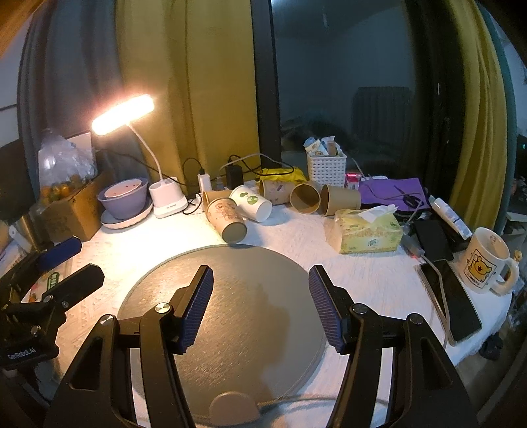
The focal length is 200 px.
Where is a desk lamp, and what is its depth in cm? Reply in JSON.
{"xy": [169, 200], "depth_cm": 53.6}
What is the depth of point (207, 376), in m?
0.169
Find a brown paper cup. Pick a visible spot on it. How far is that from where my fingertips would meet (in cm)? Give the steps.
Where the fingertips would meet: pixel (262, 271), depth ≈ 12.9 cm
Brown paper cup: pixel (222, 214), depth ≈ 38.9 cm
Ahead = object depth − fingertip depth = 38.9 − 12.9 = 26.0 cm
Right of the fingertips ≈ -7.6 cm
Down from the fingertips ≈ -3.7 cm
Total distance = √(ahead² + right² + down²) = √(26.0² + (-7.6)² + (-3.7)²) = 27.3 cm
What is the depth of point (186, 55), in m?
0.374
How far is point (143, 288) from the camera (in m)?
0.291
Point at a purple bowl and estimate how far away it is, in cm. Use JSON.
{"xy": [127, 205], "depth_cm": 45.5}
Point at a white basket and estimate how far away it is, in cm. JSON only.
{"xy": [324, 170], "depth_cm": 49.6}
